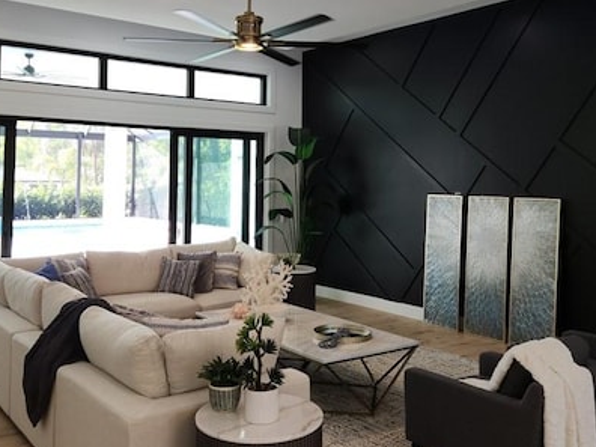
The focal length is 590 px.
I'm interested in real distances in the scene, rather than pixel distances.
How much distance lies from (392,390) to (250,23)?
302 centimetres

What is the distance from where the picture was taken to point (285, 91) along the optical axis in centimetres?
845

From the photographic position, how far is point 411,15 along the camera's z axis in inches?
229

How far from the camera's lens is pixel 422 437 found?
3.31 metres

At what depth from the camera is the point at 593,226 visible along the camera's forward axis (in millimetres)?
5429

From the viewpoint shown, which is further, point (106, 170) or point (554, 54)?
point (106, 170)

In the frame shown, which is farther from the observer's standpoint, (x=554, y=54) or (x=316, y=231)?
(x=316, y=231)

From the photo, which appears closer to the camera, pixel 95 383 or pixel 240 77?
pixel 95 383

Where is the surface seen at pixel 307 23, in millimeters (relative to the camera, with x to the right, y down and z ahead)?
(72, -1465, 4178)

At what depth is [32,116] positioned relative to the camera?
6.24 metres

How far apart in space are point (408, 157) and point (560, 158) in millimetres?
1893

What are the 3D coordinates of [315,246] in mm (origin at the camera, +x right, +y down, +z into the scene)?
(247, 310, 8516)

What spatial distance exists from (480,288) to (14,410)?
4.44 meters

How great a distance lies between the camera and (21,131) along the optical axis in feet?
20.5

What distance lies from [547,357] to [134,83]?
5778 millimetres

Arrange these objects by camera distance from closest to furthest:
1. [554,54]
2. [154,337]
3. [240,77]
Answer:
[154,337], [554,54], [240,77]

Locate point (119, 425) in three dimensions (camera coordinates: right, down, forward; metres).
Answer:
(-0.76, 0.85, 2.59)

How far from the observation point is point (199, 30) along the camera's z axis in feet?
20.4

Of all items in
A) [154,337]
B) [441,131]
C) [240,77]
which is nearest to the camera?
[154,337]

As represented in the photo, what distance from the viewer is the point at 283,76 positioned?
8395 mm

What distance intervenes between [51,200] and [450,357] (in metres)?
4.52

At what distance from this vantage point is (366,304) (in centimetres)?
774

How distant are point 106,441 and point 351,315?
15.5 feet
